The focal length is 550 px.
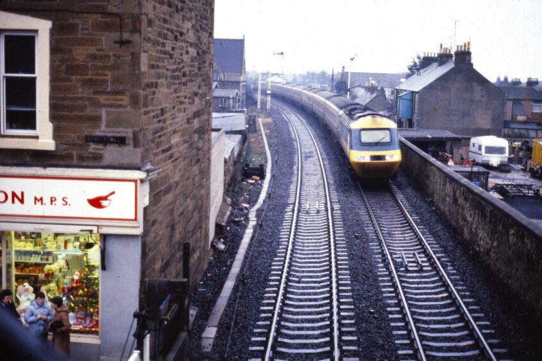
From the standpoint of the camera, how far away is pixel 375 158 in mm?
20875

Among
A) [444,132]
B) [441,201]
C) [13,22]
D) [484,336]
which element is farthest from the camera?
[444,132]

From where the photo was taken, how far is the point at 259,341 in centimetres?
938

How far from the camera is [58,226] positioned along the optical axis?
7.71 m

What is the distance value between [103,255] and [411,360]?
504cm

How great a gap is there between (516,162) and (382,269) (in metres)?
32.6

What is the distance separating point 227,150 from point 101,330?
13855 mm

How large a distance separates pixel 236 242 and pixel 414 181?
1064 centimetres

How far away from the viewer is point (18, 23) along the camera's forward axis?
735 centimetres

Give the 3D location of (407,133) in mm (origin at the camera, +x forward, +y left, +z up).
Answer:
(33938, -8428, 2901)

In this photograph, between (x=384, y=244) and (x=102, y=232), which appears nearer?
(x=102, y=232)

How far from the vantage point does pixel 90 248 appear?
312 inches

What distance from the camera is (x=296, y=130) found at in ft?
128

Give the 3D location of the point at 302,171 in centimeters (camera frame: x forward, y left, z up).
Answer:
(2508, -144, 42)

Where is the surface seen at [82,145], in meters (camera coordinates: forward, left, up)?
(7.64, 2.61, 0.48)

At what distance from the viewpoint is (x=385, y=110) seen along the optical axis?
204ft

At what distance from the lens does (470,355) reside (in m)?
8.88

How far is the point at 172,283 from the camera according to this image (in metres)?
7.72

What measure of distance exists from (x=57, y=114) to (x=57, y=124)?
0.13 metres

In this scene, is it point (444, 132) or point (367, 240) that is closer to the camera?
point (367, 240)

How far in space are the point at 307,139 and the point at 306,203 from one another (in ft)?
50.8

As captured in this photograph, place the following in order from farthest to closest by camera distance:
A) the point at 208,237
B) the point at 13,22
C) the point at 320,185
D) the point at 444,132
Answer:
the point at 444,132 → the point at 320,185 → the point at 208,237 → the point at 13,22

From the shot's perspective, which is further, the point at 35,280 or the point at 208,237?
the point at 208,237
